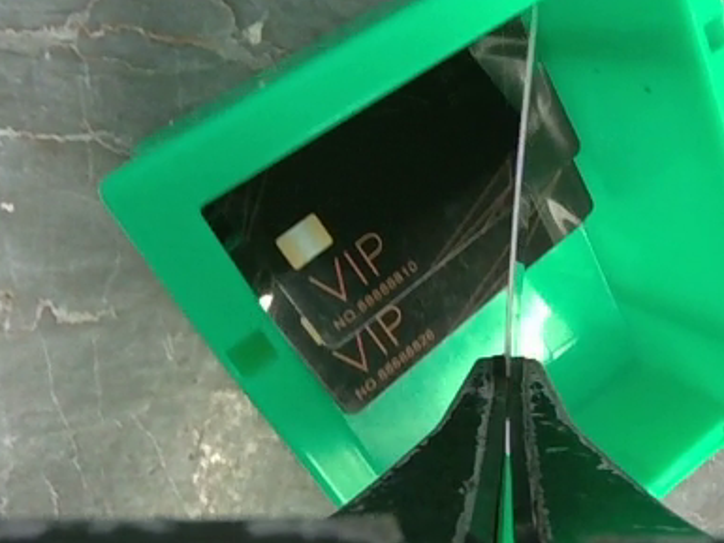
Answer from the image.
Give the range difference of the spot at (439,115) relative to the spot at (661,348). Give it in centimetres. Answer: -5.2 cm
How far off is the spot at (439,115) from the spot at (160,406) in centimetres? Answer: 10.0 cm
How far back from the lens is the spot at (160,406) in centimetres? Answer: 21.5 cm
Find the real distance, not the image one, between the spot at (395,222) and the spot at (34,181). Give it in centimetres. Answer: 7.9 cm
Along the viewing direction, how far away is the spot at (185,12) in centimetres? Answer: 19.6 cm
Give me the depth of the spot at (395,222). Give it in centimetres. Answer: 19.6 cm
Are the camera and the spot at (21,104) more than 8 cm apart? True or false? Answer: True
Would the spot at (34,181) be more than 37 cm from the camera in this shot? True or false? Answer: False
